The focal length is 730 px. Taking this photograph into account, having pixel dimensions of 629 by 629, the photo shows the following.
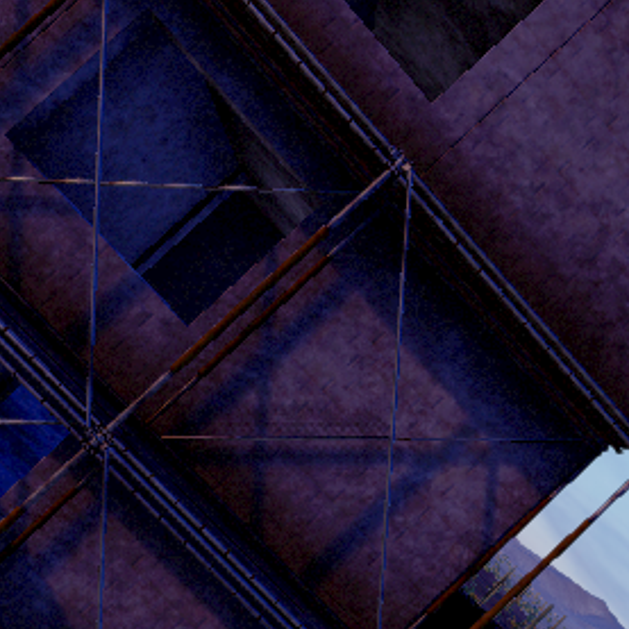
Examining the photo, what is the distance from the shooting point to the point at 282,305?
912 cm

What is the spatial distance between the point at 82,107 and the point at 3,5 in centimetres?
164

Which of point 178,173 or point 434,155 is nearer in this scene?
point 434,155

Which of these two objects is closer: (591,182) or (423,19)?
(591,182)

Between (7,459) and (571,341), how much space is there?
1185cm

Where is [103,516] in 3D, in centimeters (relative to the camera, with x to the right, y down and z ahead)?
(-201, 199, 712)

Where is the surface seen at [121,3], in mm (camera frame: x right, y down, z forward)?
(-2105, -3416, 9557)

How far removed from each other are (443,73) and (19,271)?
31.4 ft

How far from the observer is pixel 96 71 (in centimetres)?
977

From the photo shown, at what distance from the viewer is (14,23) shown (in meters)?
9.55

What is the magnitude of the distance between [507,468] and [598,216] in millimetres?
3375

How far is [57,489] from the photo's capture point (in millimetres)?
8932

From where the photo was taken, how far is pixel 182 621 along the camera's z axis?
870cm

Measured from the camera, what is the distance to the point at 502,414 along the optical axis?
8.90 metres

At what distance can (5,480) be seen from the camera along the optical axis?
14.7 m

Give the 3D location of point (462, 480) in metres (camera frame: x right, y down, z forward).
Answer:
(1.87, 2.10, 8.81)

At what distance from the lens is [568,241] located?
29.9ft

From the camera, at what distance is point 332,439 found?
28.6 ft

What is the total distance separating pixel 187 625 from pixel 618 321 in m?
6.63

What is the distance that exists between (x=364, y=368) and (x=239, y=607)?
3342 millimetres

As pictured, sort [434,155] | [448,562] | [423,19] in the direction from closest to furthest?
[448,562]
[434,155]
[423,19]

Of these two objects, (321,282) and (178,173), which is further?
(178,173)

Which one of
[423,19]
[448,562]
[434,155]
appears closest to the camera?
[448,562]
